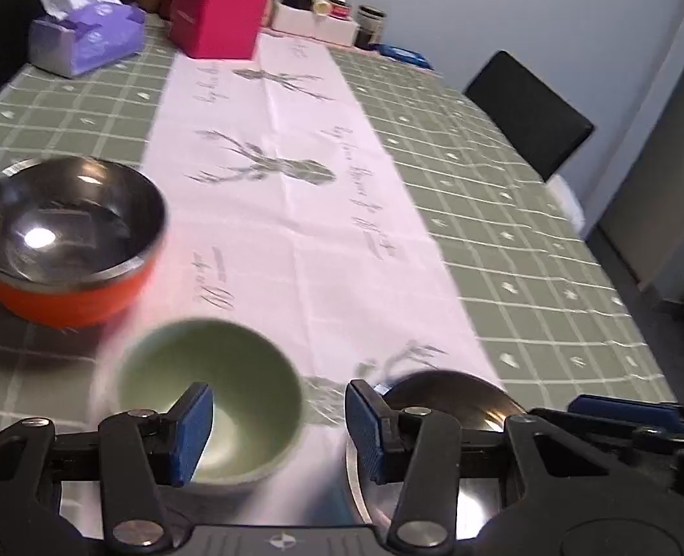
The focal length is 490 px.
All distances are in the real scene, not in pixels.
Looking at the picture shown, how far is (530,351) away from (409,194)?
0.230 metres

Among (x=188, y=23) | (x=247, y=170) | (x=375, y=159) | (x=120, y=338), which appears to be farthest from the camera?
(x=188, y=23)

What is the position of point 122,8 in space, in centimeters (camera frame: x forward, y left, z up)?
(55.9, 30.0, 38.7)

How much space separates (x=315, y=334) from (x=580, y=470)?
27.3cm

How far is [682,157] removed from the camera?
6.846 ft

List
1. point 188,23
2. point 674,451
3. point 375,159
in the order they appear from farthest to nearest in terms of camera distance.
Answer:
point 188,23, point 375,159, point 674,451

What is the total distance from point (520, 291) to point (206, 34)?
0.577m

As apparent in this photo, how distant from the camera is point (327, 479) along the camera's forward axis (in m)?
0.262

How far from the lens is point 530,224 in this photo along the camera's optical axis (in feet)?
1.994

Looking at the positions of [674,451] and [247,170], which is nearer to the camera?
[674,451]

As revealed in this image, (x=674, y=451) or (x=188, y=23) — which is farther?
(x=188, y=23)

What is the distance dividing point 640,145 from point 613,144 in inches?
4.49

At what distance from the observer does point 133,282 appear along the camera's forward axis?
24.9 cm

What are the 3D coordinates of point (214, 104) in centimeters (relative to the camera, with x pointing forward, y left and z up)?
(57.0, 15.8, 22.1)

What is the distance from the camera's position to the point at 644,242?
2344mm

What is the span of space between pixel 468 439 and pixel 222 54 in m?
0.749

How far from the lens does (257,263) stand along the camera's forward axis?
38.0 centimetres

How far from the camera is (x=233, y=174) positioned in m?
0.463

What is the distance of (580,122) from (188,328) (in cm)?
72.9

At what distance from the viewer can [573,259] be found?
1.911 feet

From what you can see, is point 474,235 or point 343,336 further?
point 474,235

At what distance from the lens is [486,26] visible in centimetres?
110.0

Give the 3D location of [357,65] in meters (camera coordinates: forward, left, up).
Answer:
(0.901, -0.040, 0.421)
